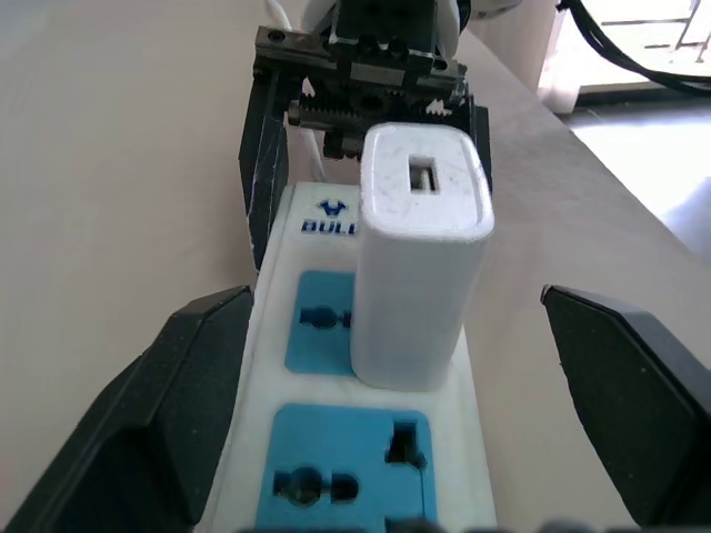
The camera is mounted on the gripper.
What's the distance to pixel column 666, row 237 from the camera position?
Around 7.5 in.
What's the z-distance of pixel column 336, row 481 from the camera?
Around 3.7 in.
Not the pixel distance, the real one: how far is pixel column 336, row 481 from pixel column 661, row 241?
Around 6.9 in.
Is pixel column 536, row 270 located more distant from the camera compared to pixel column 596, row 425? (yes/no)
Yes.
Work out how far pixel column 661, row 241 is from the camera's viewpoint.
Around 7.4 in.
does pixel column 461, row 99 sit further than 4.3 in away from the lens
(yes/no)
Yes.
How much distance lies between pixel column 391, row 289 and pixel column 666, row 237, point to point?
Around 6.5 in.
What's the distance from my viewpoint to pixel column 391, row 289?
Around 3.4 in.
